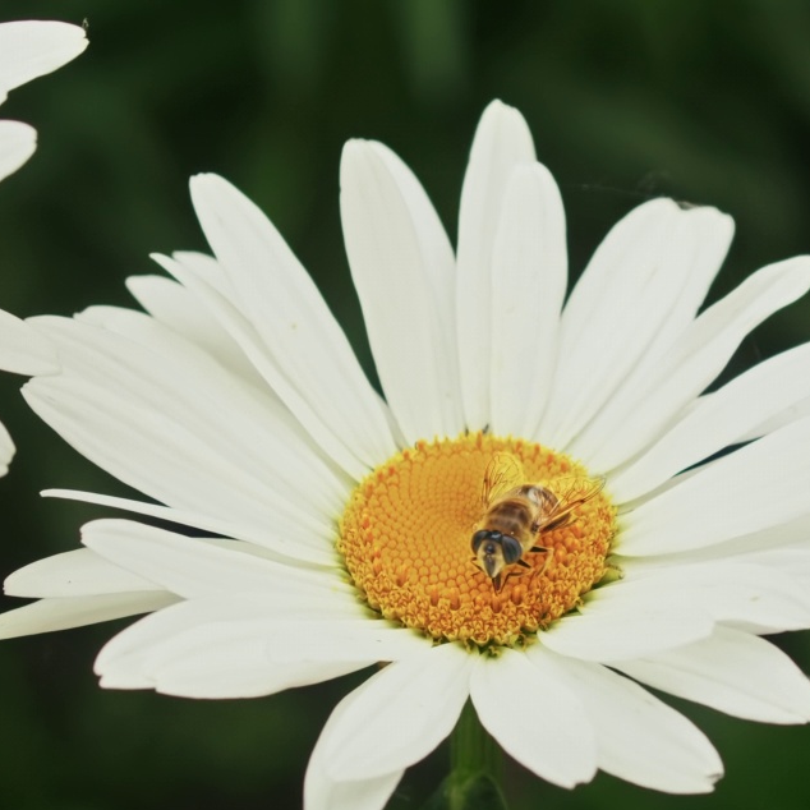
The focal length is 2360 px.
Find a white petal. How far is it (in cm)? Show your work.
Pixel: (482, 245)
Edge pixels: (468, 429), (497, 102)
Size in the image = √((497 - 468)² + (429 - 102)²) = 328 px
Physical size ≈ 3.3 cm
Depth = focal length · physical size / size in the image = 2360 · 3.3 / 328 = 23.7 cm
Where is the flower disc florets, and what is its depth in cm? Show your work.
Pixel: (438, 535)
Edge pixels: (340, 523), (602, 565)
Size in the image = √((602 - 340)² + (565 - 523)²) = 265 px
Physical size ≈ 2.6 cm
Depth = focal length · physical size / size in the image = 2360 · 2.6 / 265 = 23.2 cm
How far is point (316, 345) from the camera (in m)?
0.233
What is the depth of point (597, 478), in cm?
24.0
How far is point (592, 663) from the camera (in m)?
0.211
